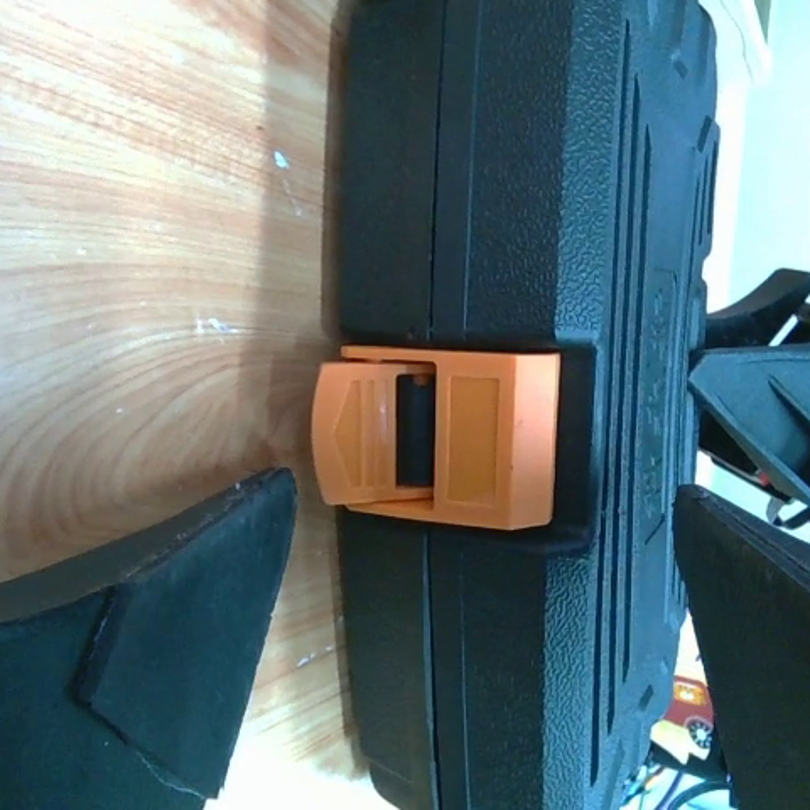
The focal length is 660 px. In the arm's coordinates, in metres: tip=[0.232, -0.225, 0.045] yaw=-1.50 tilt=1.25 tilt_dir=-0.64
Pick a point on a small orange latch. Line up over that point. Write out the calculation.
Small orange latch: pixel (495, 448)
Spot straight below the gripper: (478, 492)
Offset right in the image ≈ -0.010 m (measured parallel to the ground, though from here the point appears right of the landing spot)
Offset up in the image ≈ 0.012 m
Image right, in the arm's axes = (cos(yaw), sin(yaw)) = (cos(-1.50), sin(-1.50)) = (0.071, -0.997)
Image up, in the arm's axes = (-sin(yaw), cos(yaw)) = (0.997, 0.071)
Move = offset right × image right + offset up × image up = -0.010 × (0.071, -0.997) + 0.012 × (0.997, 0.071) = (0.011, 0.011) m
New position = tip + move = (0.232, -0.225) + (0.011, 0.011) = (0.243, -0.214) m
Distance to move = √(0.011² + 0.011²) = 0.016 m
Lined up before the move (within 0.02 m)? 0.016 < 0.02, so yes
